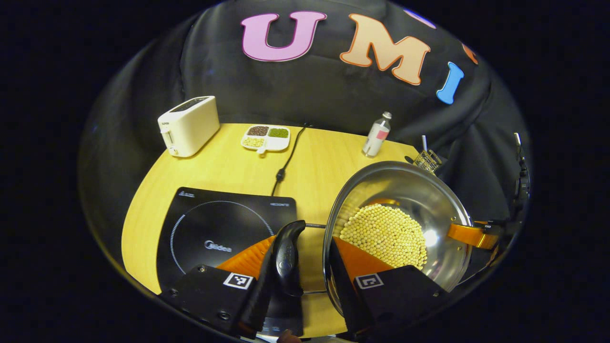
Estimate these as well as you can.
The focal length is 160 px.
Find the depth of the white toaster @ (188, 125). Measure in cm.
31.5 cm
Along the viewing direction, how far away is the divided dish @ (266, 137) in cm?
45.8 cm
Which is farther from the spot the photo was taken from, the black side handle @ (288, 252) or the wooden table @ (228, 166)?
the wooden table
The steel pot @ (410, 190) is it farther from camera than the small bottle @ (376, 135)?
no
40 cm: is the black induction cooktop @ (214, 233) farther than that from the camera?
no
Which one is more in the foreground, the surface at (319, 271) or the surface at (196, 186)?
the surface at (319, 271)
